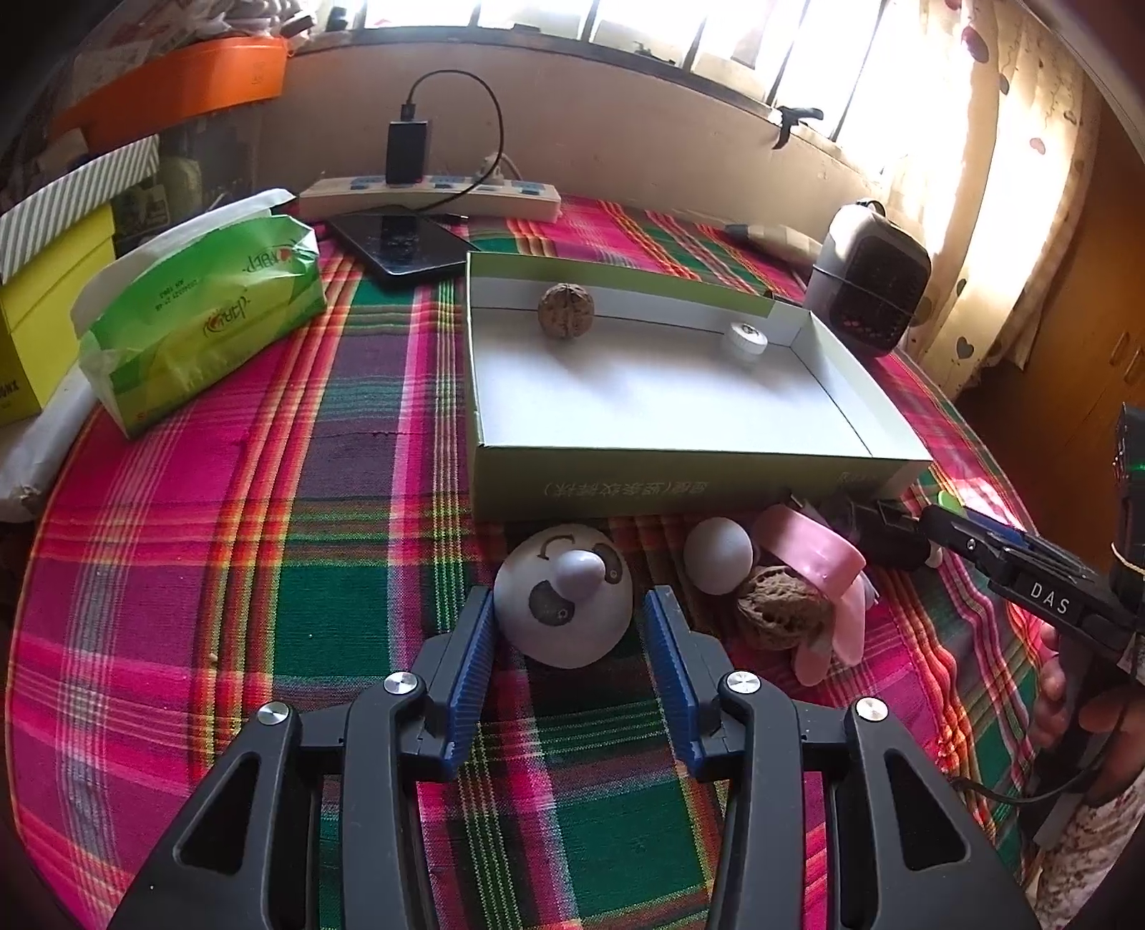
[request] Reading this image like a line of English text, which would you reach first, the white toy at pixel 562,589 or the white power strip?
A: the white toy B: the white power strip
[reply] B: the white power strip
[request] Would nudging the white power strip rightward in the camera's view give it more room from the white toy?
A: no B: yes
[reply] A: no
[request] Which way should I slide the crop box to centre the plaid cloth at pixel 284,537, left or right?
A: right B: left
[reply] B: left
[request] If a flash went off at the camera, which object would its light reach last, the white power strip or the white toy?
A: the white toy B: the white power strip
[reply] B: the white power strip
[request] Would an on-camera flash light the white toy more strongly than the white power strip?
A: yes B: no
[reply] A: yes
